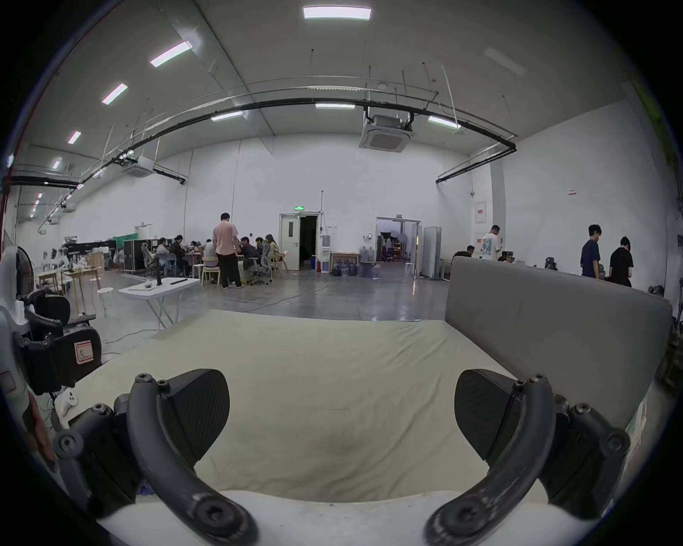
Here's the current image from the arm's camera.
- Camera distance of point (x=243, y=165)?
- 6.47 meters
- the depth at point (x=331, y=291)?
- 4.49 meters
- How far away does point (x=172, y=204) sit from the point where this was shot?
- 6.47 meters
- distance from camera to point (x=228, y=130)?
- 5.48 meters
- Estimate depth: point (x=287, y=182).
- 6.68 meters
